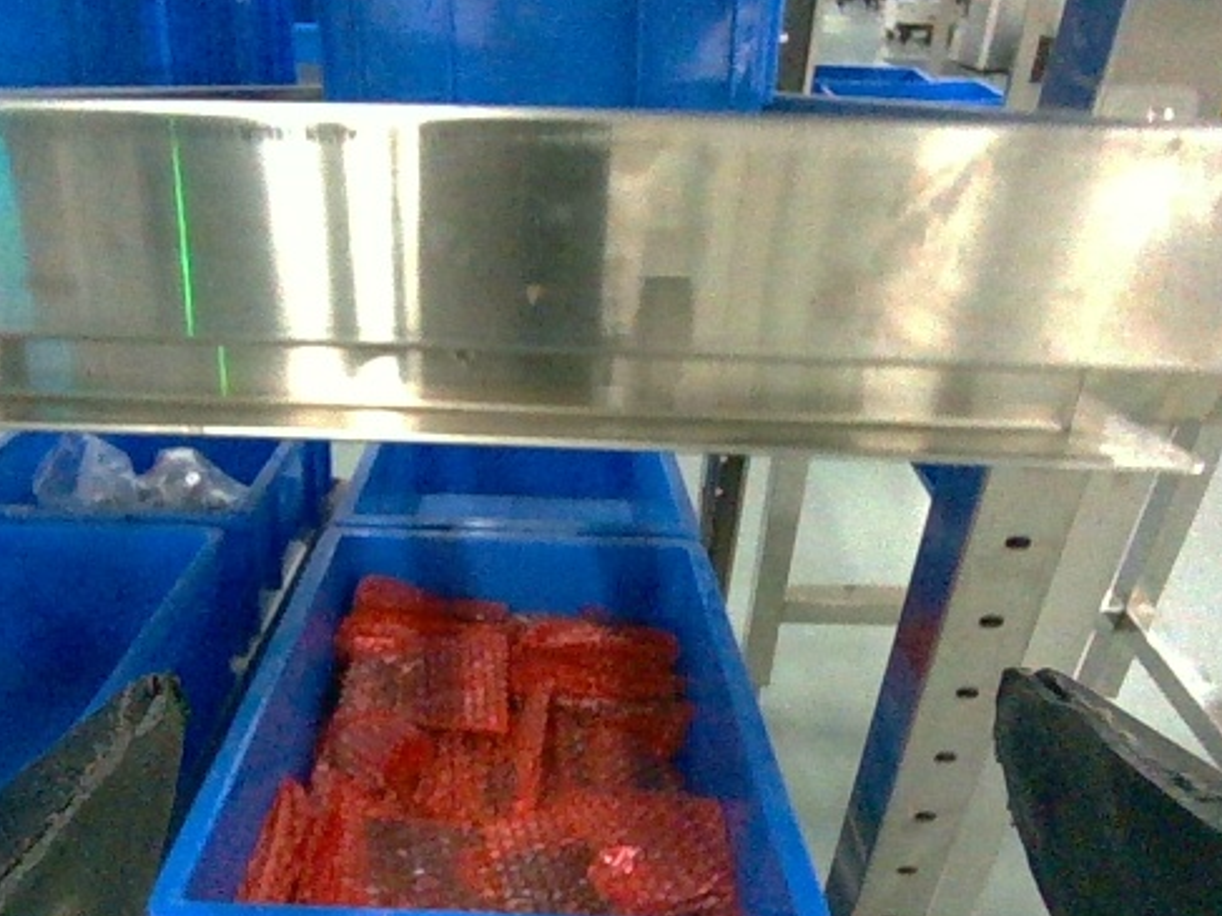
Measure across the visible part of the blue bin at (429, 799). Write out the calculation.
Physical size ≈ 34.9 cm
Edge pixels: (199, 799), (786, 799)
Size in the image = 786 - 199 = 587 px
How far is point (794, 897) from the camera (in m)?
0.538
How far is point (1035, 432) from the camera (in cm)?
30.5
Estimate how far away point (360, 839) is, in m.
0.645
